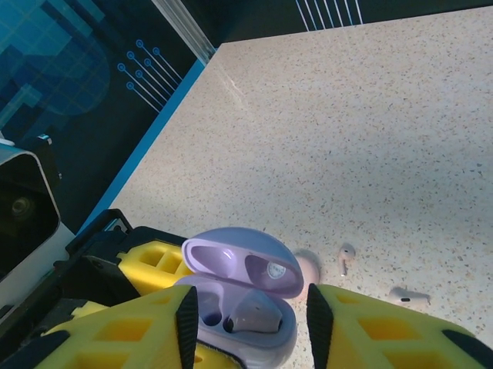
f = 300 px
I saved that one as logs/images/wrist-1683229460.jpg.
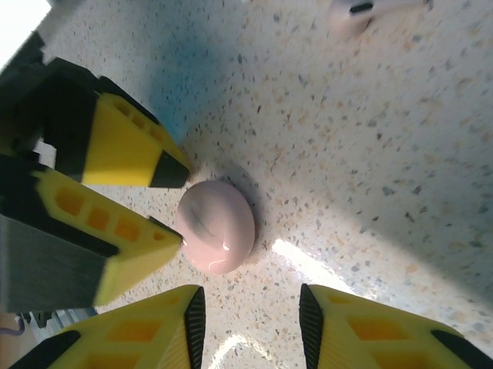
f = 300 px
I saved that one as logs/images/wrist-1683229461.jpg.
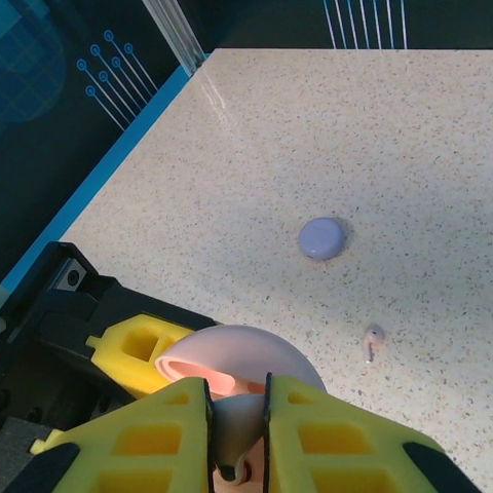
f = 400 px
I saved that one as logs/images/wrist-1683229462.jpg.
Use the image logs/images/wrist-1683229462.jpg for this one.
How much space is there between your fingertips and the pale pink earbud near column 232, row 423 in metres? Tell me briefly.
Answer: approx 0.010 m
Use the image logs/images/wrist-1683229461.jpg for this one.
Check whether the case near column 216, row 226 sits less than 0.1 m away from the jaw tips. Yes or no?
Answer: Yes.
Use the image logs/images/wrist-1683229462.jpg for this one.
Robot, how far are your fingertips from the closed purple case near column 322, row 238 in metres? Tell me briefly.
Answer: About 0.350 m straight-line.
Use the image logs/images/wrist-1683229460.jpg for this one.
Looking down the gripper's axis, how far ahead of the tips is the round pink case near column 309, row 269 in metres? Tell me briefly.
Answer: 0.192 m.
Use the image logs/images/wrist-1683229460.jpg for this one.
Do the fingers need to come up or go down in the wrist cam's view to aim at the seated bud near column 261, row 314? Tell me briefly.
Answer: Looks like down.
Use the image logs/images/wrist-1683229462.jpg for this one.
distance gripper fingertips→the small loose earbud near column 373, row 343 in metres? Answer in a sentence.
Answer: It measures 0.305 m.
